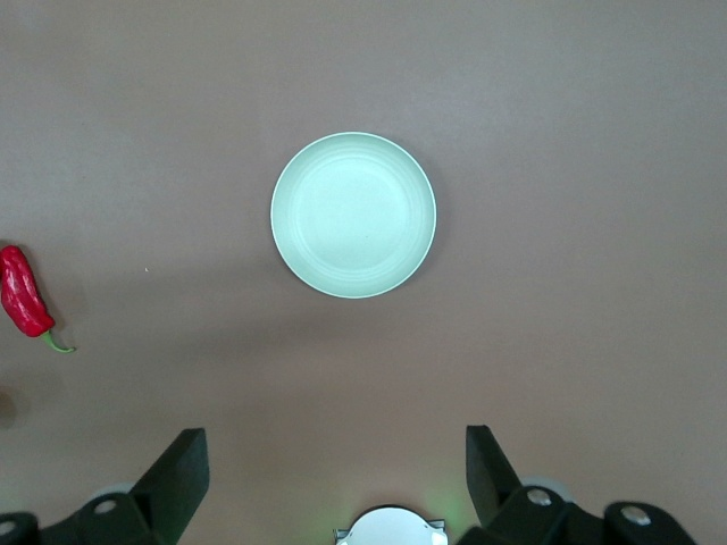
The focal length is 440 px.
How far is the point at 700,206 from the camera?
0.595 meters

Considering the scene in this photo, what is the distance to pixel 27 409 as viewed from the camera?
2.285 feet

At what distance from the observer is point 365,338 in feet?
2.138

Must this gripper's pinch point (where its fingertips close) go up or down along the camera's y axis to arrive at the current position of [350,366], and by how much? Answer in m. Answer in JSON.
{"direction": "down", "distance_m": 0.078}

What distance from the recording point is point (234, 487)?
2.338ft

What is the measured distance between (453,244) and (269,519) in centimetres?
54.1

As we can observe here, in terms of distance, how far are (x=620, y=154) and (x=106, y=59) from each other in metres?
0.700

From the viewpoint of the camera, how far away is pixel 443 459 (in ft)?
2.265

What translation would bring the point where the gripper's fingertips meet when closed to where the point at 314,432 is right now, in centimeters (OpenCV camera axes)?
(-7.1, 18.7, 52.3)

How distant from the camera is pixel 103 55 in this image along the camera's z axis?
57.9 centimetres

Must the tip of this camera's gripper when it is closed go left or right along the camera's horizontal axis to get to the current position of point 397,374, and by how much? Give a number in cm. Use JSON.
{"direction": "right", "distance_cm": 5.7}

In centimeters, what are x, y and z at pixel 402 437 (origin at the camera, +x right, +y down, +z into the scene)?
(5.7, 25.5, 68.5)

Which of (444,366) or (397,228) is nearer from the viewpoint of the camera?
(397,228)

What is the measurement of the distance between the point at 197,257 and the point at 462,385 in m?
0.436

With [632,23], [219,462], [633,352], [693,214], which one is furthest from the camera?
[219,462]

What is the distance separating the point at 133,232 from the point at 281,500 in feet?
1.579

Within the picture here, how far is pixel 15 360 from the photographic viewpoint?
67.9 centimetres

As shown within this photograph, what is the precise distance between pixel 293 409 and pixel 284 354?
0.298 ft

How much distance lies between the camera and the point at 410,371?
0.660 m

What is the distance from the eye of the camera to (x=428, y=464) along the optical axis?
69.4 cm

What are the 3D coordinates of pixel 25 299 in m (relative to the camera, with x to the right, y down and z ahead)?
(-0.487, 0.036, 0.622)

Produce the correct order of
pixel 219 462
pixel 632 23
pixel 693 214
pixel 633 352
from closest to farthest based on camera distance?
pixel 632 23
pixel 693 214
pixel 633 352
pixel 219 462

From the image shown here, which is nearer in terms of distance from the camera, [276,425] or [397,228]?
[397,228]

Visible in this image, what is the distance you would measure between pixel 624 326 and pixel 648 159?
23.6 cm

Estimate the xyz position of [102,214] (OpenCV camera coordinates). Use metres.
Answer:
(-0.378, -0.086, 0.625)

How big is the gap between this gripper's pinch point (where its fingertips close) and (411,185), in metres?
0.473

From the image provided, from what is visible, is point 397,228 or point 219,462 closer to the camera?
point 397,228
